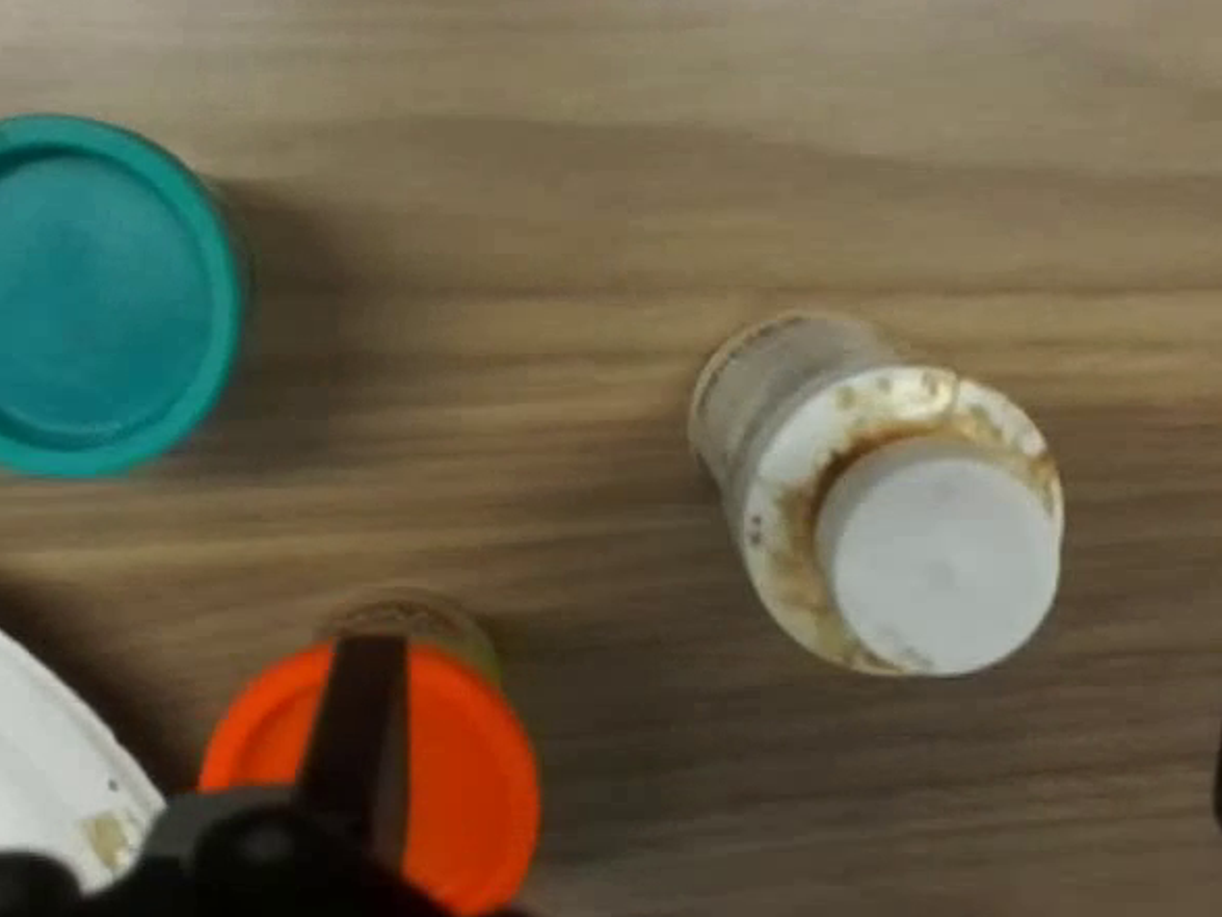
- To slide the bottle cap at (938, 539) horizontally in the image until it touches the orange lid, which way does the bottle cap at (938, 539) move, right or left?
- left
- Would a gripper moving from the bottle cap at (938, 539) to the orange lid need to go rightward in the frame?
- no
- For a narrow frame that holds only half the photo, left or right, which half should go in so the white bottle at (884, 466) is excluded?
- left
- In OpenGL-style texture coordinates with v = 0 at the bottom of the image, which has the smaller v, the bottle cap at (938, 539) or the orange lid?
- the orange lid
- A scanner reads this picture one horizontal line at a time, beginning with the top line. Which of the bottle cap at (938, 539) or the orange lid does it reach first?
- the bottle cap
